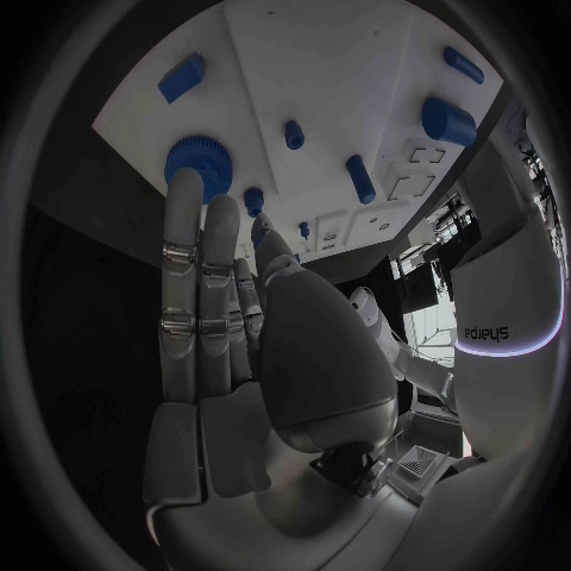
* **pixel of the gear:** (196, 161)
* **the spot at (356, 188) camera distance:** 13 cm
